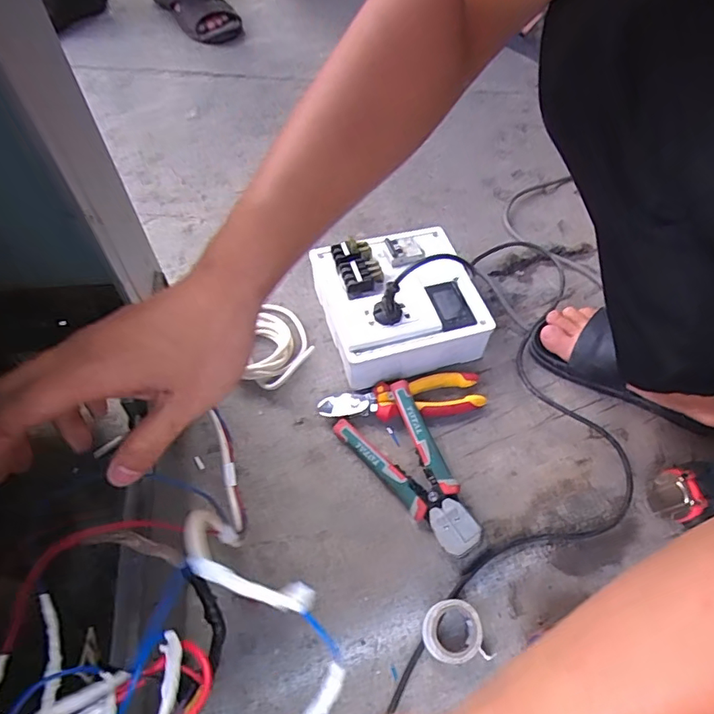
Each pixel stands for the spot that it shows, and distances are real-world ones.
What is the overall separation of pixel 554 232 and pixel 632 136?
54.9cm

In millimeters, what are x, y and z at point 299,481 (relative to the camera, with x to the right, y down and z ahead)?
(-63, 143, 565)

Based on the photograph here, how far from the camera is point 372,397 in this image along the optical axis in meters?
0.603

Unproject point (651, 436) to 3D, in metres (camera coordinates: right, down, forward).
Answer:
(0.368, 0.100, 0.580)

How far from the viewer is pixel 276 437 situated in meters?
0.600

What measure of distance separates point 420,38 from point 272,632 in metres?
0.506

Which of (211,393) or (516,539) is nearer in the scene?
(211,393)

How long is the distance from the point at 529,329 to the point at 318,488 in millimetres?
371

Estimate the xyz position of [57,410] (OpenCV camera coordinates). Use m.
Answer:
(-0.158, 0.030, 0.286)

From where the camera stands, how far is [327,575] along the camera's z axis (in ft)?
1.652

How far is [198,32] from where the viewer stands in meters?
1.189

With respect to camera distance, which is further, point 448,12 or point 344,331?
point 344,331

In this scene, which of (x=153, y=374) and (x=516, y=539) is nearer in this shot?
(x=153, y=374)

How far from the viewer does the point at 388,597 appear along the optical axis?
0.488 m

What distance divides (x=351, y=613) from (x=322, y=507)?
0.377 ft

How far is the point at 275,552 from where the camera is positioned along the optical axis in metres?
0.521

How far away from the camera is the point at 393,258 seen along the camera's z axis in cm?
67.5

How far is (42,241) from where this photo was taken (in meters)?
0.490

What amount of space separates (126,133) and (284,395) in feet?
2.037

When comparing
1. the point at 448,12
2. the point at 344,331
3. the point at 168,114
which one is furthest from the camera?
the point at 168,114

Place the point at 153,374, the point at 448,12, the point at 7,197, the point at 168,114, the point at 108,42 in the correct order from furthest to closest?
the point at 108,42 → the point at 168,114 → the point at 7,197 → the point at 448,12 → the point at 153,374

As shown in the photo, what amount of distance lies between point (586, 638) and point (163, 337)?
294 millimetres

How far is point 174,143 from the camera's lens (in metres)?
0.953
